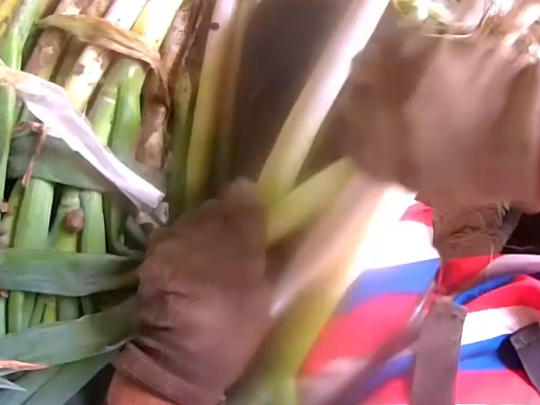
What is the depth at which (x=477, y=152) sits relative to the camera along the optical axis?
197 millimetres

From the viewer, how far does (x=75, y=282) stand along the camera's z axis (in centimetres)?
32.6

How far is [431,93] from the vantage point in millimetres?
200

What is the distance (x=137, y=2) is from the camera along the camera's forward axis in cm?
37.2

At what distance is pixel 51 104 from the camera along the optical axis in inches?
12.43

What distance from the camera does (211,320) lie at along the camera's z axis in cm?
26.3

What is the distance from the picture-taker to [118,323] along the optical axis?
1.012ft

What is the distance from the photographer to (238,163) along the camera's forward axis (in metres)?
0.428

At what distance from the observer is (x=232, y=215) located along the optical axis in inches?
12.06
